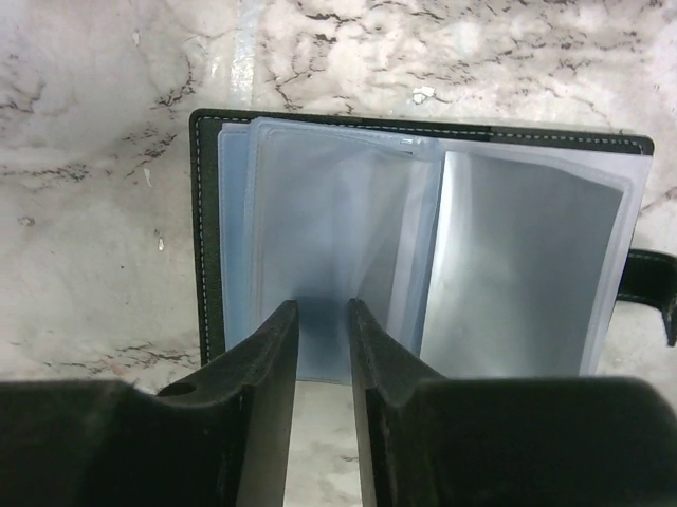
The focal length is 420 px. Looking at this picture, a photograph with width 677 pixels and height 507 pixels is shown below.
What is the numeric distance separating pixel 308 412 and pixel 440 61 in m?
0.147

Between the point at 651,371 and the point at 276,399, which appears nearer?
the point at 276,399

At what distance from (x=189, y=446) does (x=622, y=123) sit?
0.166m

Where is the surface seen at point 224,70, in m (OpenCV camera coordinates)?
(-0.040, -0.064, 0.141)

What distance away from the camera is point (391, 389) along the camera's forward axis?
0.239ft

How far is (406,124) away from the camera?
14.4 cm

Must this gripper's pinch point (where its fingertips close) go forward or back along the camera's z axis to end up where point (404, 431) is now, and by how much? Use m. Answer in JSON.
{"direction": "back", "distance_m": 0.105}

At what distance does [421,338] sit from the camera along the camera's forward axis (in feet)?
0.524

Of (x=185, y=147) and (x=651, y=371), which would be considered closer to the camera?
(x=185, y=147)

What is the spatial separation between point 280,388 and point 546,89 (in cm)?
13.1

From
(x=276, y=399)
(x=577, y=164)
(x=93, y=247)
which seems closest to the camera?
(x=276, y=399)

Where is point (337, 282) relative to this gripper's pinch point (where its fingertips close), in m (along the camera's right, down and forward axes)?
(0.005, -0.010, 0.001)

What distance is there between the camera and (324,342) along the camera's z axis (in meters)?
0.159

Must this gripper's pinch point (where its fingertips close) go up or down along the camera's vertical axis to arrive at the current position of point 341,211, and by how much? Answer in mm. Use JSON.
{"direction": "up", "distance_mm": 35}

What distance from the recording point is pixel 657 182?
0.150 m

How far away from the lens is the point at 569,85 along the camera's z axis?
141mm

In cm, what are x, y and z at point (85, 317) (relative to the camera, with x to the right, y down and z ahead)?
(-10.4, 2.5, 16.7)

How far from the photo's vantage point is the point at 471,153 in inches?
5.51

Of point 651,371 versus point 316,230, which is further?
point 651,371

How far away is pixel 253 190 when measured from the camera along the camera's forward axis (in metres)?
0.141

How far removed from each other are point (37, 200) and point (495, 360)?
182 mm

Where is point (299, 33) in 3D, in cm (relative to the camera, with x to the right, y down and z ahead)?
(-1.4, -7.4, 13.8)

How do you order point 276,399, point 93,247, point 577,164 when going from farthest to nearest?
point 93,247 > point 577,164 > point 276,399

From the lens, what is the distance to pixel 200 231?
0.500ft

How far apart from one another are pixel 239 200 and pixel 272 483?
0.089 m

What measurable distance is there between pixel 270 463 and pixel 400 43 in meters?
0.131

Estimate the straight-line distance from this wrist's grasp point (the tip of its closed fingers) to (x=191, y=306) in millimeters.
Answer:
56
